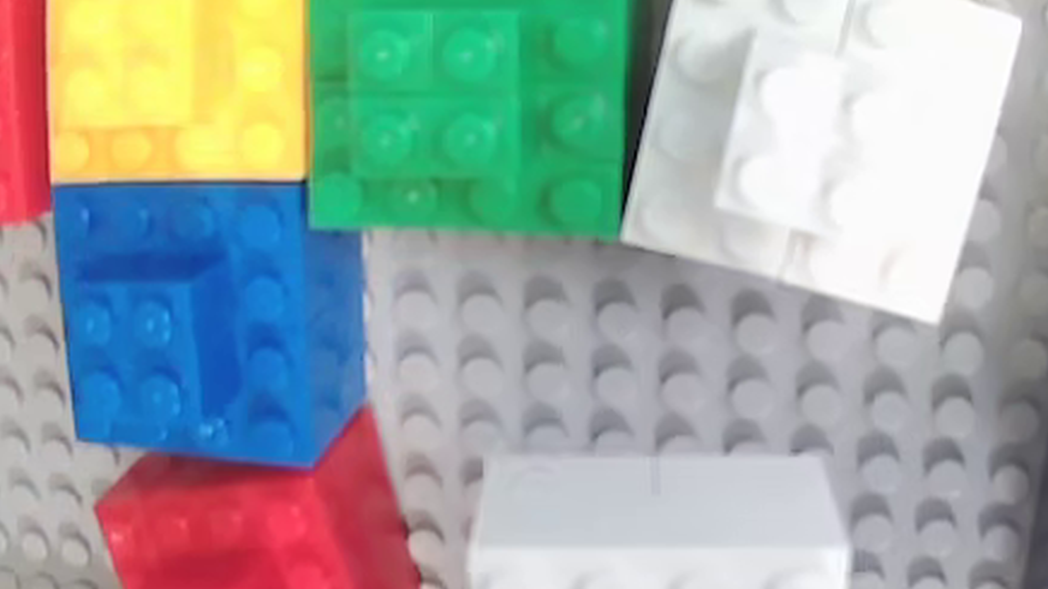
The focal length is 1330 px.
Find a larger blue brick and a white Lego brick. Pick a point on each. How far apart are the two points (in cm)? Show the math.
Larger blue brick: at (210, 306), depth ≈ 13.1 cm
White Lego brick: at (621, 570), depth ≈ 11.4 cm
Offset in the image plane ≈ 5.1 cm
Depth offset = 13.1 - 11.4 = 1.7 cm
Total distance = √(offset in the image plane² + depth offset²) = √(5.1² + 1.7²) = 5.4 cm
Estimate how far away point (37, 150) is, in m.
0.135
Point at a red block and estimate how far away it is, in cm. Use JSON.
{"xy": [268, 580], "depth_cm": 14.5}
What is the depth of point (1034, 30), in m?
0.131
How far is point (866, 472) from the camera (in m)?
0.158
